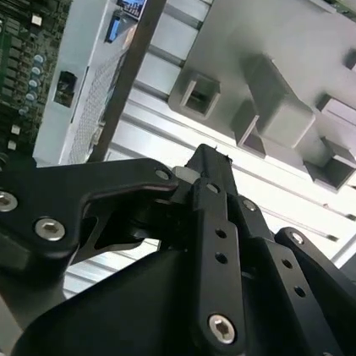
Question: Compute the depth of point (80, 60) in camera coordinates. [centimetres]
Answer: 17.7 cm.

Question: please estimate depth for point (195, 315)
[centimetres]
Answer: 6.5 cm.

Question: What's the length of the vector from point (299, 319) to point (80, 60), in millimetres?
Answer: 159 mm.

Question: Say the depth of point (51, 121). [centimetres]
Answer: 19.6 cm.

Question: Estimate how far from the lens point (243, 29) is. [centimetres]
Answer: 31.3 cm.

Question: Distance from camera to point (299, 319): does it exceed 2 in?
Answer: Yep.

